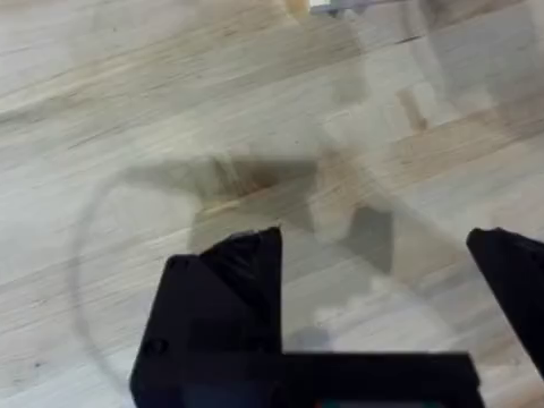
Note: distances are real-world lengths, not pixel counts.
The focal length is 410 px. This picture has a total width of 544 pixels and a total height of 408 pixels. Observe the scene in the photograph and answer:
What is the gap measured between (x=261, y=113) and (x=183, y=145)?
79 millimetres

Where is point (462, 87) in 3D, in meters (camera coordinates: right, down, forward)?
(0.195, -0.119, 0.418)

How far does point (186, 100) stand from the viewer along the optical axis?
0.382 m

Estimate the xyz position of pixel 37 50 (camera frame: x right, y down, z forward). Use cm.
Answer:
(-20.4, -13.4, 36.6)

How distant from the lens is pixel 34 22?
1.201ft

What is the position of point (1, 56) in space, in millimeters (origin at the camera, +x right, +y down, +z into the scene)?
(-232, -127, 362)

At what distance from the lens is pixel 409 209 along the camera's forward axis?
0.408 meters

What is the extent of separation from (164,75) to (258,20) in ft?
0.336

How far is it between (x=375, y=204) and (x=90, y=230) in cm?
26.6

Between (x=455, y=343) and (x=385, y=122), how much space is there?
0.234 m

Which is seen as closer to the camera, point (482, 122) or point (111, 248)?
point (111, 248)

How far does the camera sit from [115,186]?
1.223 feet

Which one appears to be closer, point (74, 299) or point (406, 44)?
point (74, 299)

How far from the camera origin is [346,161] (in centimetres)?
40.1

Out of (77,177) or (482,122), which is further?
(482,122)

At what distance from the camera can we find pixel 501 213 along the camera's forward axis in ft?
1.383

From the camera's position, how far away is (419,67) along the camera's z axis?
41.2 centimetres

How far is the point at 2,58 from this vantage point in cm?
36.2

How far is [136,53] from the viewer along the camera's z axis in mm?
377

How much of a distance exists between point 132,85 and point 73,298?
0.196 meters

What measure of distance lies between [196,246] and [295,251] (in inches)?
3.63
